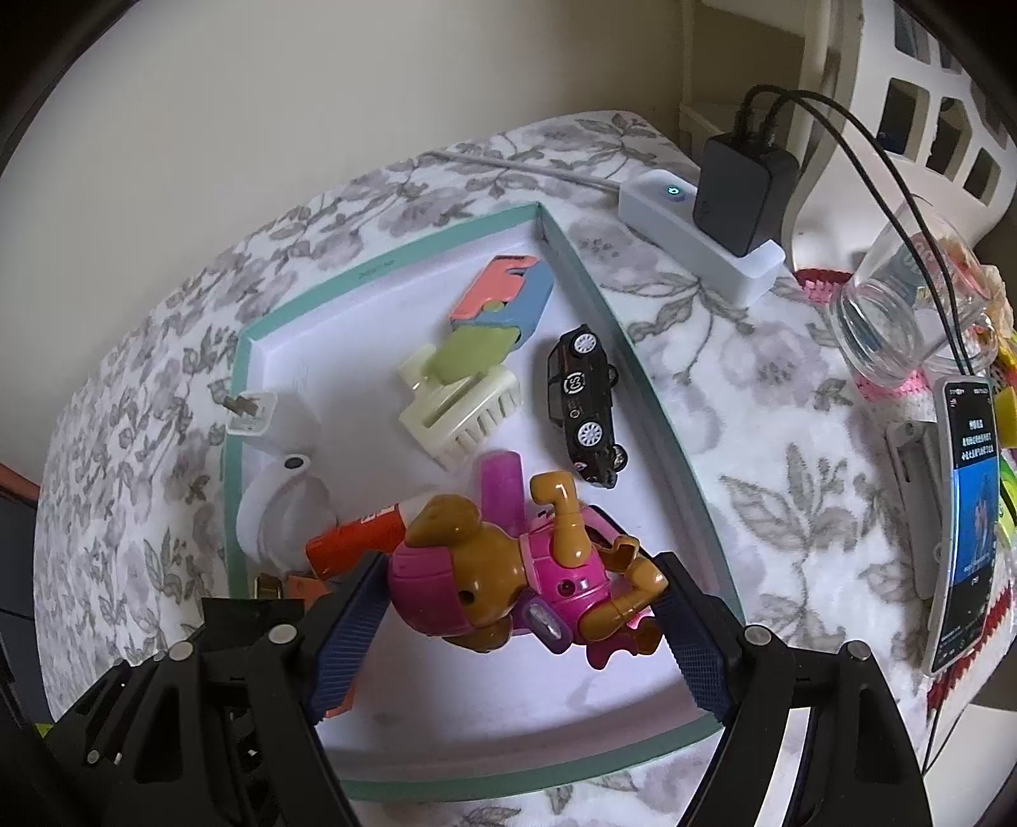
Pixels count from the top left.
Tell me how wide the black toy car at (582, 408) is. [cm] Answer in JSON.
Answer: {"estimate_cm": 2.8}
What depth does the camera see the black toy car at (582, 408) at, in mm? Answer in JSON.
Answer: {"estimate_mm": 159}
